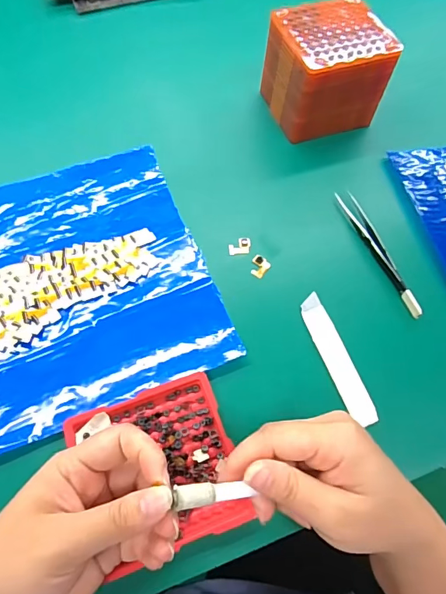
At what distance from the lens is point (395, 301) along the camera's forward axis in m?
0.343

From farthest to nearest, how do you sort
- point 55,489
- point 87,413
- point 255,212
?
point 255,212, point 87,413, point 55,489

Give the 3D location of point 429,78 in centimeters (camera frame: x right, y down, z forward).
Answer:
(25.1, -26.5, 53.1)

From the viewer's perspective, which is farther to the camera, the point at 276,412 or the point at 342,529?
the point at 276,412

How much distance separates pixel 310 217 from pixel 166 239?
0.416ft

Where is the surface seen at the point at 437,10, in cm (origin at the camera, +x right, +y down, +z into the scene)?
(27.1, -36.2, 55.4)

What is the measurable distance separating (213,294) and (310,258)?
3.41 inches

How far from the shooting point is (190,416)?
300 mm

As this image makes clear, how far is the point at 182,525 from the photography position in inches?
10.46

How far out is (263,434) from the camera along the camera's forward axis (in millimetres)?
230

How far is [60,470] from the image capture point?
22.1cm

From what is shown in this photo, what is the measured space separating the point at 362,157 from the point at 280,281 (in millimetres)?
160

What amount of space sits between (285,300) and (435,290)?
0.119 meters

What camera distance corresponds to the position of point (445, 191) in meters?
0.398

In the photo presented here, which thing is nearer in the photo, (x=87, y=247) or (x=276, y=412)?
(x=276, y=412)

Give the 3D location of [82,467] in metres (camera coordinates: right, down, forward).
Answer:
(-0.072, 0.087, 0.222)

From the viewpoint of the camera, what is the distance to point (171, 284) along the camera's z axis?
34.9cm

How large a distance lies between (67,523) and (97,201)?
0.266m

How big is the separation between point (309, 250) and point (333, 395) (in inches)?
4.82

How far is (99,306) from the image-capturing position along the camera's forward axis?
34.0 centimetres

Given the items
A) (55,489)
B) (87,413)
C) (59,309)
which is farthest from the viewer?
(59,309)

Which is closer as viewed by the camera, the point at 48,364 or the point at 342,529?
the point at 342,529

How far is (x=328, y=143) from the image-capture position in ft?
1.406
